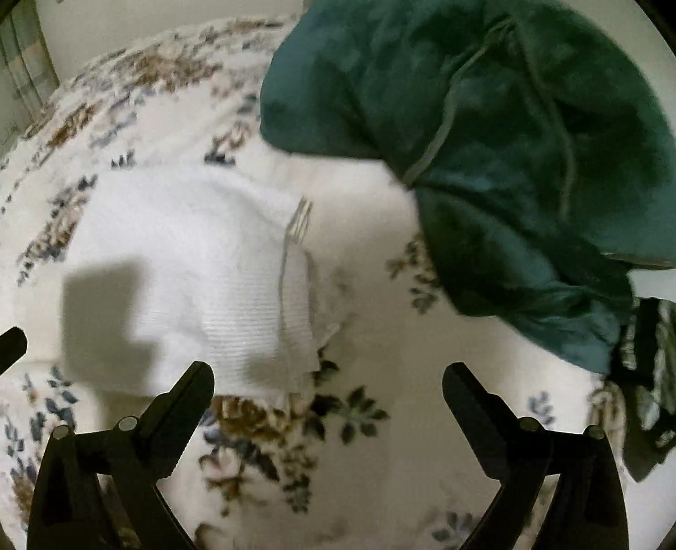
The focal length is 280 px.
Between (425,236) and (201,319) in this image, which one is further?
(425,236)

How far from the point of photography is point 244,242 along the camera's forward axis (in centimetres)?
23.6

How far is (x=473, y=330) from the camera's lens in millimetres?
234

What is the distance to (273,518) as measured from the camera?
0.15 metres

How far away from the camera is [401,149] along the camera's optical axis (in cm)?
27.8

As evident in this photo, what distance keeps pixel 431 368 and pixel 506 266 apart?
0.13m

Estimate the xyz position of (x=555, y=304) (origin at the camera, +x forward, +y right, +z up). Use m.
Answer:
(0.226, 0.229, -0.029)

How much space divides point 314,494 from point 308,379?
0.09 metres

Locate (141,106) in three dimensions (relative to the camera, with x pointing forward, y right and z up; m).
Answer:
(0.302, -0.312, 0.277)

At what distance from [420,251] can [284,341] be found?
149 mm

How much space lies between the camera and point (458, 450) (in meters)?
0.19

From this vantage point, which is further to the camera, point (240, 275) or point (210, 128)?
point (210, 128)

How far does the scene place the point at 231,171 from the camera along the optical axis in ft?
0.88

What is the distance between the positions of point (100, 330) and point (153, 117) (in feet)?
1.00

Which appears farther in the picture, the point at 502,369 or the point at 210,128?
the point at 210,128

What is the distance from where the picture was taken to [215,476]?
0.15 meters

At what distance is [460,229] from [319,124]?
0.597 ft

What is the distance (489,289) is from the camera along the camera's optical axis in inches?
9.61

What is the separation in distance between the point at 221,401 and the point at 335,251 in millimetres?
157

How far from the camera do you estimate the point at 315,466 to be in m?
0.17

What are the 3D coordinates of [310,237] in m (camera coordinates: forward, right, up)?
(0.247, -0.024, 0.034)
